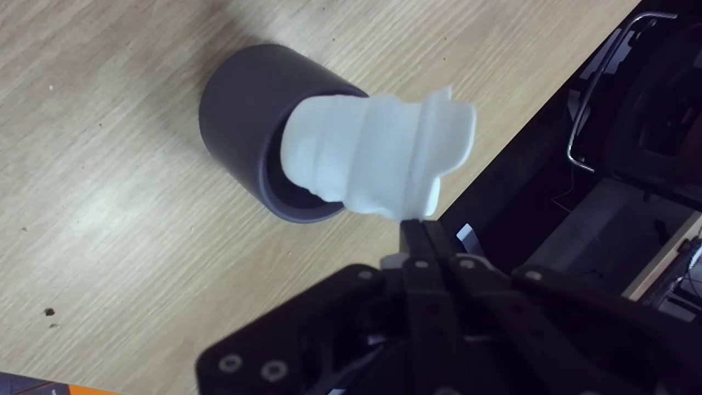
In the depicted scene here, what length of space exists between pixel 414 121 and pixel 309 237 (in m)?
0.23

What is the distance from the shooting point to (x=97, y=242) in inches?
10.26

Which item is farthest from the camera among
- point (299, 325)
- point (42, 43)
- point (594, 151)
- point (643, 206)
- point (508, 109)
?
point (643, 206)

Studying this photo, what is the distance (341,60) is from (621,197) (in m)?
2.74

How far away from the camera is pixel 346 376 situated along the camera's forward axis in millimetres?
112

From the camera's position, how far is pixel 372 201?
17.2cm

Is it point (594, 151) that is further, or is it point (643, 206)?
point (643, 206)

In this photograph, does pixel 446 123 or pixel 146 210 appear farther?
pixel 146 210

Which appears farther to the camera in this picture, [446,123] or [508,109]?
[508,109]

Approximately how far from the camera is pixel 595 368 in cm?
7.6

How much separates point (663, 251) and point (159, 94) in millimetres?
1969

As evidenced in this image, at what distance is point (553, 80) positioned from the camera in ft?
1.62

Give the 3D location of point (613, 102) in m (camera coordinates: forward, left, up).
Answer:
(1.454, -0.950, 0.349)

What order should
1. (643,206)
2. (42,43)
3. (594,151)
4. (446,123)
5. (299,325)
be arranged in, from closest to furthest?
1. (299,325)
2. (446,123)
3. (42,43)
4. (594,151)
5. (643,206)

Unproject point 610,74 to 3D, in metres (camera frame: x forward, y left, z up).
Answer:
(1.473, -0.949, 0.454)

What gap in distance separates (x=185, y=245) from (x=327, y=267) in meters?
0.15

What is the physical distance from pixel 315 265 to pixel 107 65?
247 mm

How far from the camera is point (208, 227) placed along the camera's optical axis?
1.000 feet

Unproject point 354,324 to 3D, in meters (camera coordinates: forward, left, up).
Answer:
(0.121, -0.001, -0.038)

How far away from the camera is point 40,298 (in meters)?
0.26

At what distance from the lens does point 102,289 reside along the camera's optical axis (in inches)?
10.95

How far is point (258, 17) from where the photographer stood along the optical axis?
0.25 meters

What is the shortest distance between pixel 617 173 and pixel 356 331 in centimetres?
166.3
